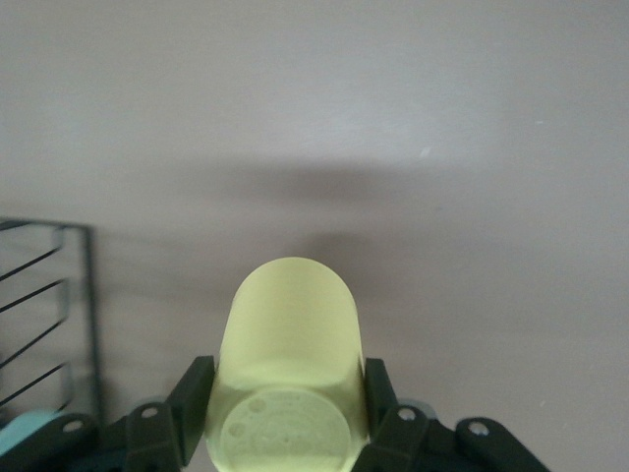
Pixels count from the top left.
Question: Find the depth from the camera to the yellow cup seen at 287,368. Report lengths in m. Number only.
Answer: 0.125

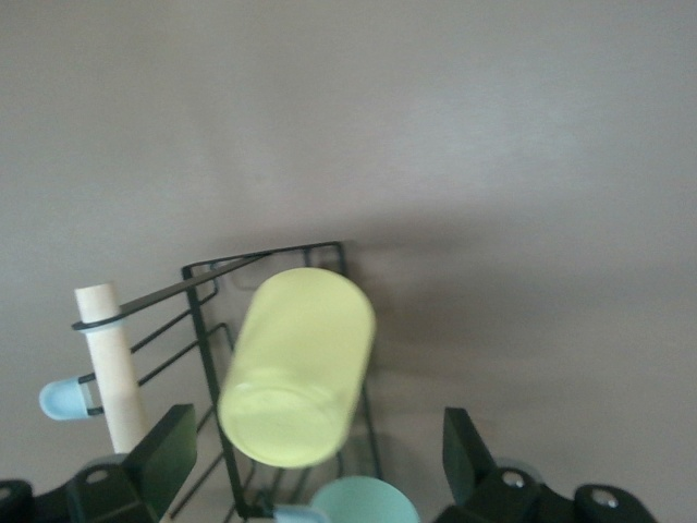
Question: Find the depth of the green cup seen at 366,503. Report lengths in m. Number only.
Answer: 0.246

